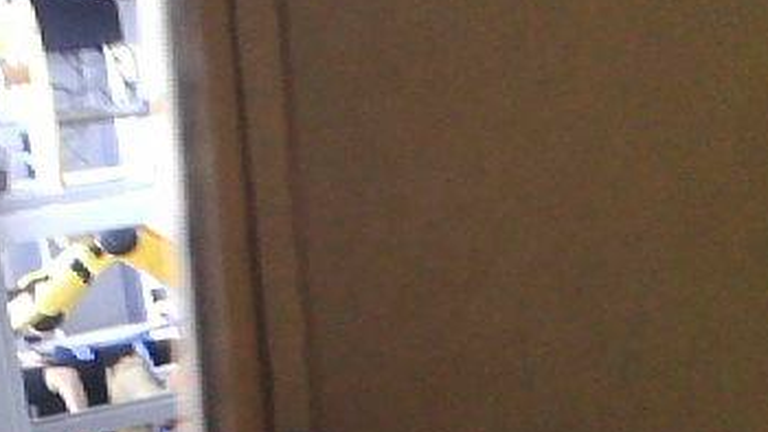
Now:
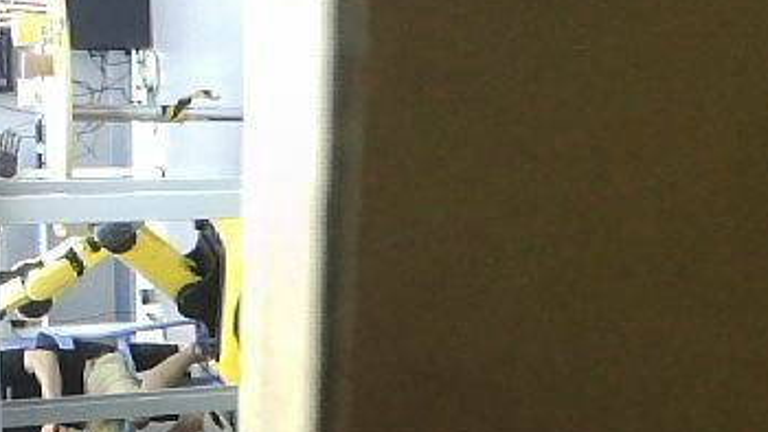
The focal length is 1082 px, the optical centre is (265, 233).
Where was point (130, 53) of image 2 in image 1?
[103, 51]
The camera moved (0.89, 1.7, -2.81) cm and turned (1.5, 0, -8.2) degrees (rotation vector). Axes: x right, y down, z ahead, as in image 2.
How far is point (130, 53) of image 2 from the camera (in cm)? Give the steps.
In image 1: (103, 51)
Lens distortion: small
With the camera's turn undone = (103, 51) rotated by (-1.5, 0, 8.2) degrees = (129, 59)
Parallax in y = 59 − 53 = 6 px, too small to triangulate
Estimated depth ≈ 469.7 cm
